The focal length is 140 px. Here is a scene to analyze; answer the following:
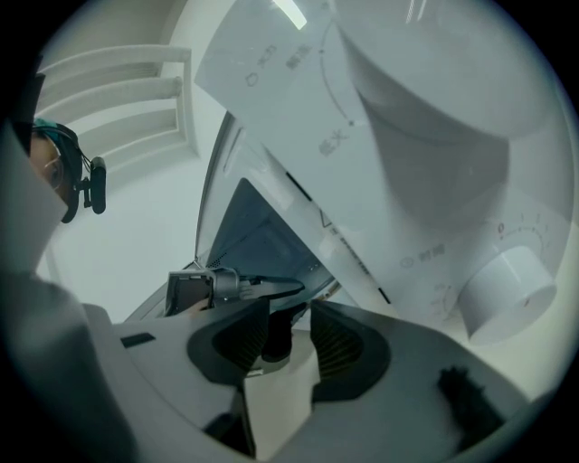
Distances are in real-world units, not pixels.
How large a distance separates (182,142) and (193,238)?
2.149 feet

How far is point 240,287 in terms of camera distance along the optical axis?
162mm

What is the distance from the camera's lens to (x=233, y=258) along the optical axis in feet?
1.11

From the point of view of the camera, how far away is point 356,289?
0.10 meters

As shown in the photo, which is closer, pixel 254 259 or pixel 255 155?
pixel 255 155

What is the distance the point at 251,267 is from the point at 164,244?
38.5 cm

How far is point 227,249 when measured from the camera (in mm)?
327

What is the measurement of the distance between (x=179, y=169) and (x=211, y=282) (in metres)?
0.75

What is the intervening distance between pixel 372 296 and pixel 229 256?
324 mm

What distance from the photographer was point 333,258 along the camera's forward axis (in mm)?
92

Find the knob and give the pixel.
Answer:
(507, 289)

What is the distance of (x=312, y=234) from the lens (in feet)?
0.30

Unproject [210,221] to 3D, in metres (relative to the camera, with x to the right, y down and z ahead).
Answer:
(-0.091, -0.011, 0.142)

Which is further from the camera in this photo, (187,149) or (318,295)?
(187,149)

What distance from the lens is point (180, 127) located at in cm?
60.2

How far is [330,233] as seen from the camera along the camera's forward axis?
0.08m

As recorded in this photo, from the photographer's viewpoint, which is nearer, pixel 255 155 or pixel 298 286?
pixel 255 155

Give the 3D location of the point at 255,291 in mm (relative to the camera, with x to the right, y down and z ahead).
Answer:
(-46, 81, 170)
